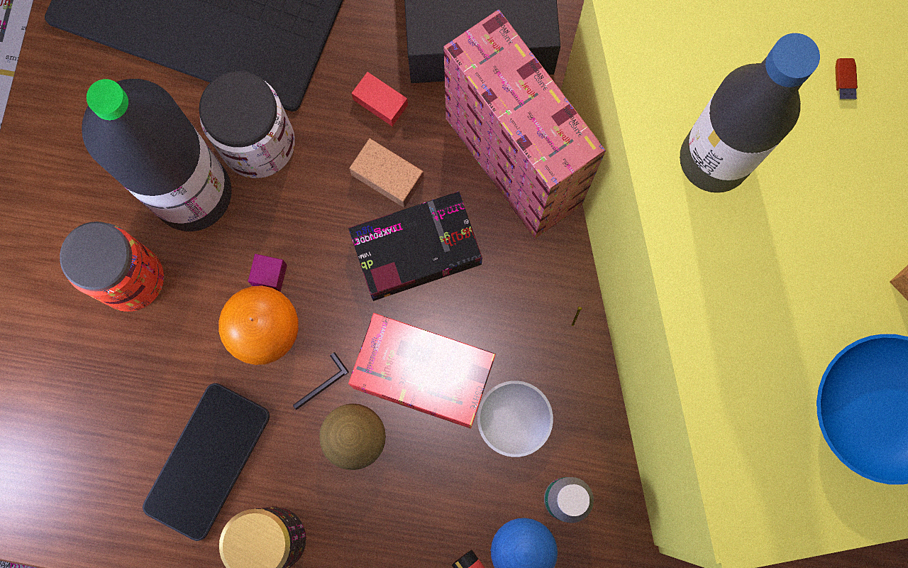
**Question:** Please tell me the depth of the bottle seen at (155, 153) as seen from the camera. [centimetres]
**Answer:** Depth: 100.5cm.

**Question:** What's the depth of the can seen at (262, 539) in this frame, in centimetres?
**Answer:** Roughly 106.7cm from the viewpoint.

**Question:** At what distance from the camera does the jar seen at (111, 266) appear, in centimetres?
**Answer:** 110.5cm or so.

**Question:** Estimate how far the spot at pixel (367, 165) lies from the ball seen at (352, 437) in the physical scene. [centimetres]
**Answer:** Roughly 28.9cm in a straight line.

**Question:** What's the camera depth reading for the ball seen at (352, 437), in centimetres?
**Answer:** 113.8cm or so.

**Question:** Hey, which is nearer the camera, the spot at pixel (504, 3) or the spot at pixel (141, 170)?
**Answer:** It's the spot at pixel (141, 170).

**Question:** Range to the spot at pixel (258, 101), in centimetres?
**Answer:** About 114.0cm from the camera.

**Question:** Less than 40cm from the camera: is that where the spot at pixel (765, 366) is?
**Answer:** no

